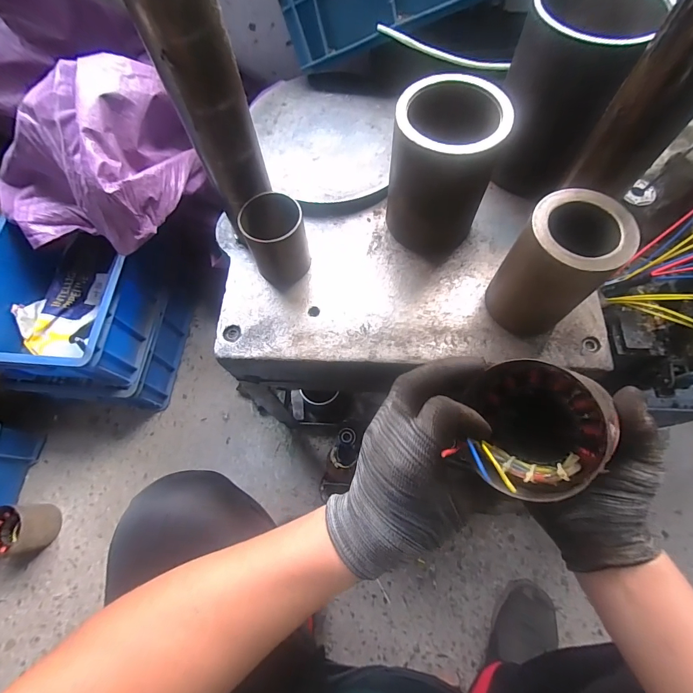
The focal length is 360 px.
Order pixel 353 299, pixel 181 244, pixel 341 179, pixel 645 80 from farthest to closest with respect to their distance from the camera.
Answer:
pixel 181 244 > pixel 341 179 > pixel 353 299 > pixel 645 80

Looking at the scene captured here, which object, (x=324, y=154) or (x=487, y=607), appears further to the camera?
(x=487, y=607)

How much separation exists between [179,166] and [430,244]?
456 mm

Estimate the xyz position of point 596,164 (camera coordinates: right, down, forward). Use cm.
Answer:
(25.2, -18.4, 36.6)

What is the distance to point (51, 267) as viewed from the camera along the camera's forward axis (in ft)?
2.618

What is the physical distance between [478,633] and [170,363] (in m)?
0.851

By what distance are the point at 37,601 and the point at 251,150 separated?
3.147 feet

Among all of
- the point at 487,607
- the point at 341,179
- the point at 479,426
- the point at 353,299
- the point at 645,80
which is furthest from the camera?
the point at 487,607

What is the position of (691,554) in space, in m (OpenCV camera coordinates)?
(0.683, 0.413, 0.718)

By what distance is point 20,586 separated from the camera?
738 millimetres

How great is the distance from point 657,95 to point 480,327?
24.7 cm

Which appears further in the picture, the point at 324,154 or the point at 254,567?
the point at 324,154

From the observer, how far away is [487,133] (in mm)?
338

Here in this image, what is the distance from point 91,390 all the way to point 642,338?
989mm

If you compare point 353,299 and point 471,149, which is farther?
point 353,299

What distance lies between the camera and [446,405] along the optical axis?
0.240 m

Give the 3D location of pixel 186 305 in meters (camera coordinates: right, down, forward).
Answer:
(-0.390, -0.101, 0.887)

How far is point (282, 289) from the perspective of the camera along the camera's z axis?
1.488 ft

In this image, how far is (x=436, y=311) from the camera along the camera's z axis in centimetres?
43.9

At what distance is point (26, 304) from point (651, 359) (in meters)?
1.139

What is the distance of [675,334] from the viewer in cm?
50.3

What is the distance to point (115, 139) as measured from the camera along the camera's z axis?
0.544 meters

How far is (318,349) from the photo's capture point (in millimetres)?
426
